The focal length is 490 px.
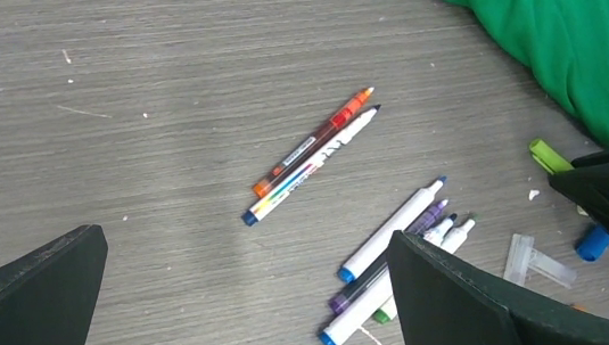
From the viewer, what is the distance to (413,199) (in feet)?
1.234

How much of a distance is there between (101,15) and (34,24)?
0.150 ft

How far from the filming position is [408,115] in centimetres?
38.8

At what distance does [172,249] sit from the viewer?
330 mm

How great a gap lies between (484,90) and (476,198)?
0.285 feet

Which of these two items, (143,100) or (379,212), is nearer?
(143,100)

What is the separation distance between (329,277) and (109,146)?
0.593ft

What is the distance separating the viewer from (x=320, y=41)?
0.376m

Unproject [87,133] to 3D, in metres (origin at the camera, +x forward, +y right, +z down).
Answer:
(0.323, -0.149, -0.027)

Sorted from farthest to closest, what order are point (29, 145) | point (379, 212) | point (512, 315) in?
1. point (379, 212)
2. point (29, 145)
3. point (512, 315)

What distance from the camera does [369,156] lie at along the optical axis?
37.6cm

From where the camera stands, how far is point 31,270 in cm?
9.8

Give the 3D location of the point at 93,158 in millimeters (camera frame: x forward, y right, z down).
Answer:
(322, -144, -9)

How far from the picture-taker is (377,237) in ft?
1.195

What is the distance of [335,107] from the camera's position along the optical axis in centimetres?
37.3

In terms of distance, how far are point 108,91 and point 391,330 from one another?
26.5 cm

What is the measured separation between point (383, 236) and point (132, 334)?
0.618 ft

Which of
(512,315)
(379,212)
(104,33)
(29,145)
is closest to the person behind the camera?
(512,315)

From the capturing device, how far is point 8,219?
304 millimetres

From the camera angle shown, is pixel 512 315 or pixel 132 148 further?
pixel 132 148

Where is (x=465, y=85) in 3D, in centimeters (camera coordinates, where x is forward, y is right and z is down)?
(40.4, 12.5, -6.8)

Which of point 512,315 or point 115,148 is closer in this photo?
point 512,315

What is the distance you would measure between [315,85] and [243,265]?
142 mm
